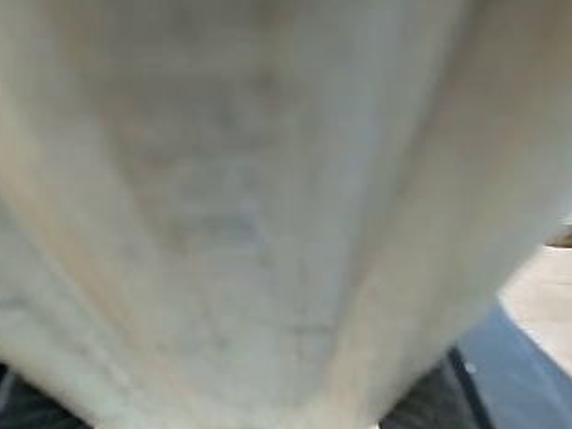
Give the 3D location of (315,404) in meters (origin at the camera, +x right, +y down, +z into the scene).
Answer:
(0.003, 0.023, 0.067)

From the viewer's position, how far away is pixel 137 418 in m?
0.070

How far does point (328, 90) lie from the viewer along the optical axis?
0.035m

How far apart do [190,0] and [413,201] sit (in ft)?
0.073

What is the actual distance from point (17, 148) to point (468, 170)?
0.106ft

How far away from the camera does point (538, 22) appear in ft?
0.110

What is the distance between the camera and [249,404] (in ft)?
0.215

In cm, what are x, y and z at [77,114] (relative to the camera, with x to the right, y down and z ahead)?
(-1.4, -0.7, 3.5)

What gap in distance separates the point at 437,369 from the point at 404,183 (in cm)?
3.2

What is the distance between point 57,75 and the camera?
3.3cm

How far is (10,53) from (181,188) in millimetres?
14

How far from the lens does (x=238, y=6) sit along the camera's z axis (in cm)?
3.1

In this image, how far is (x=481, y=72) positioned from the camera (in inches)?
1.40

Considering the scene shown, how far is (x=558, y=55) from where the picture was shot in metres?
0.035

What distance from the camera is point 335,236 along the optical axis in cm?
4.5

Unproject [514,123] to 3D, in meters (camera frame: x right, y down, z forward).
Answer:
(0.015, -0.006, 0.039)

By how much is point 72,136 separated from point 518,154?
0.031 meters
